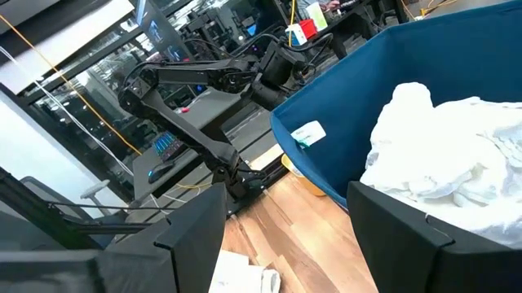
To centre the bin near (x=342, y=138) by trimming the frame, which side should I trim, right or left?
left

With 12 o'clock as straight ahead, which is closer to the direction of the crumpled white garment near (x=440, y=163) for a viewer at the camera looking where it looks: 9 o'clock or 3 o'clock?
3 o'clock

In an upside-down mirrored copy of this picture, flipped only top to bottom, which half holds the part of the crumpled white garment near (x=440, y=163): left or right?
right

